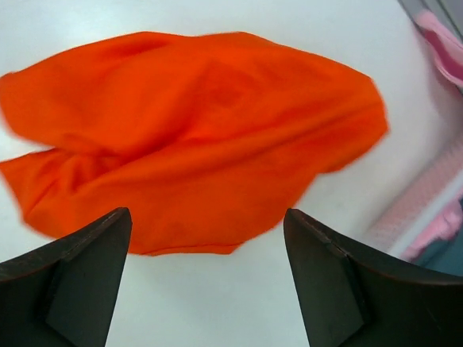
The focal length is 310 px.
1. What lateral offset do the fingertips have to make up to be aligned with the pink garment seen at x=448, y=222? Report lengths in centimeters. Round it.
It comes to 30cm right.
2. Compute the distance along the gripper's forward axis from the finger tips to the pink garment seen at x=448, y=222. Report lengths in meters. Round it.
Still 0.12m.
